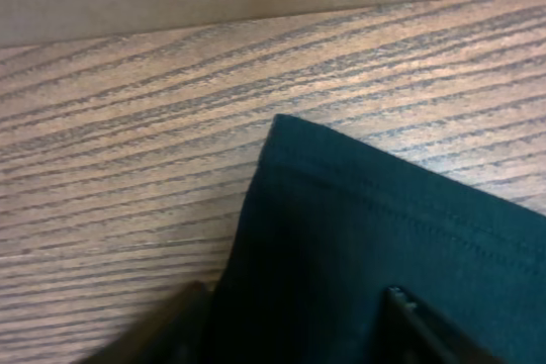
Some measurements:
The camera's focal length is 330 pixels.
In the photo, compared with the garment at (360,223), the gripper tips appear lower.
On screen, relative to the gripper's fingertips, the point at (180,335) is lower.
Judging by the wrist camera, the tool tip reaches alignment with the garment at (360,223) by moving up.
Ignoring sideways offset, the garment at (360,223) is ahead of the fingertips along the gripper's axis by 15 millimetres.
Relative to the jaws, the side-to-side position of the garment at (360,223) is 20 millimetres to the right.
